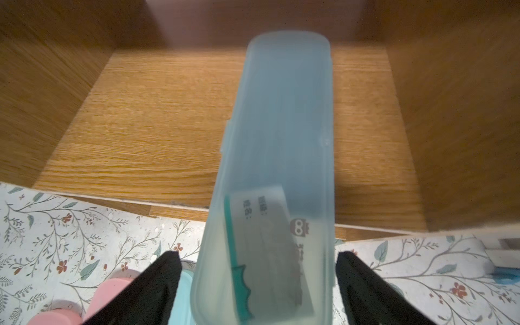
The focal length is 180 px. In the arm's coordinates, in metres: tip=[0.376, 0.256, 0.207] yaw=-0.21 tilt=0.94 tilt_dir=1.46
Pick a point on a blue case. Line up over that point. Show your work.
Blue case: pixel (264, 279)
Spot straight below the gripper: (259, 264)
Offset right in the image ≈ 0.003 m
Offset up in the image ≈ -0.005 m
Image right, in the arm's axes = (cos(yaw), sin(yaw)) = (cos(-0.21), sin(-0.21)) = (0.978, -0.208)
Image up, in the arm's axes = (-sin(yaw), cos(yaw)) = (0.208, 0.978)
Move = offset right × image right + offset up × image up = 0.003 × (0.978, -0.208) + (-0.005) × (0.208, 0.978) = (0.002, -0.006) m
Target = tip + move = (0.376, 0.256) + (0.002, -0.006) = (0.378, 0.250) m
Length of the move = √(0.002² + (-0.006)²) = 0.006 m
Lined up before moving (within 0.02 m)? 0.006 < 0.02, so yes
